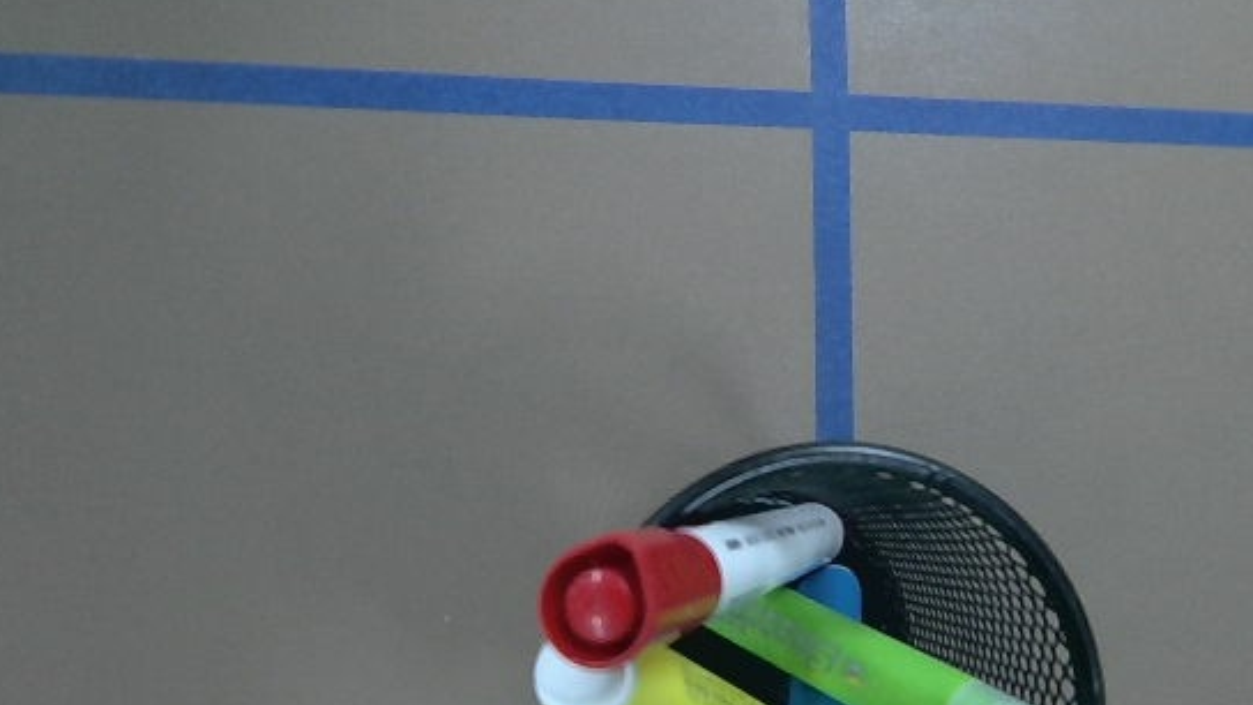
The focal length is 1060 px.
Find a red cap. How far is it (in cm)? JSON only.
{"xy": [625, 590], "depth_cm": 13.5}
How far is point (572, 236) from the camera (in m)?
0.27
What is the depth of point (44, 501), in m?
0.25
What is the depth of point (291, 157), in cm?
26.1
